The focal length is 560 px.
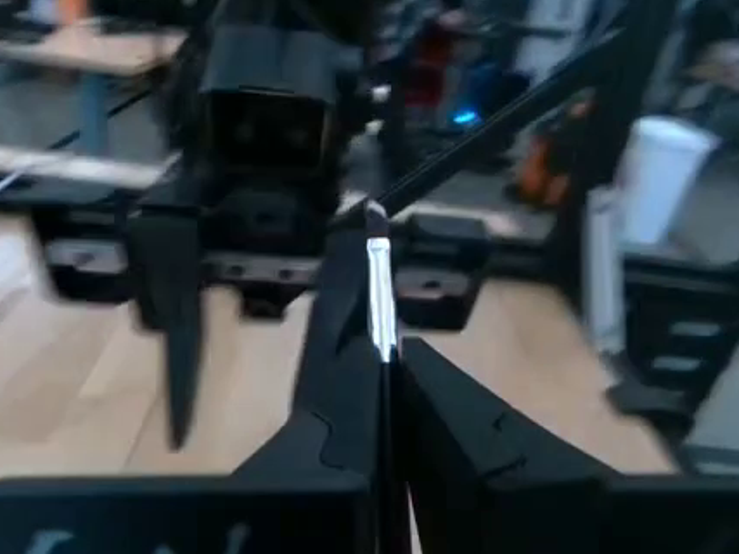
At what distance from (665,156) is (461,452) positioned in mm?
3284

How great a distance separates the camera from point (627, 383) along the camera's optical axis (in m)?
0.434

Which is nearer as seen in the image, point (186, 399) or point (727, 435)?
point (186, 399)

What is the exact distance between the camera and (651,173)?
2963 mm

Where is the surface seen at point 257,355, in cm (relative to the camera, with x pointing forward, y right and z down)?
(39.5, -8.0, 5.6)

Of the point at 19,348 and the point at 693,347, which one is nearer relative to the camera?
the point at 19,348

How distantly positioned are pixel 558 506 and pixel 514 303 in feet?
1.642

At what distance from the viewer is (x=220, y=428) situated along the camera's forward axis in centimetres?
32.9

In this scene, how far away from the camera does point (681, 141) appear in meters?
2.881

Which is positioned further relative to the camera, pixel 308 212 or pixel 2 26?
pixel 2 26

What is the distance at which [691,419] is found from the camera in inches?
16.21

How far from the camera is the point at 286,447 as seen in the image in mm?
64

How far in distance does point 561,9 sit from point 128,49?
251.4cm

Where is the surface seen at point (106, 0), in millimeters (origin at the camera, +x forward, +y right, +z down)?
(1981, -964, -1011)

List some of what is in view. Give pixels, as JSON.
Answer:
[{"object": "silvery ferrule", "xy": [379, 309]}]

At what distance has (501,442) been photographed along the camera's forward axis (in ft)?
0.221

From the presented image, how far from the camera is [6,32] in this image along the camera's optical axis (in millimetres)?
1583

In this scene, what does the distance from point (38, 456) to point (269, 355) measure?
0.511ft
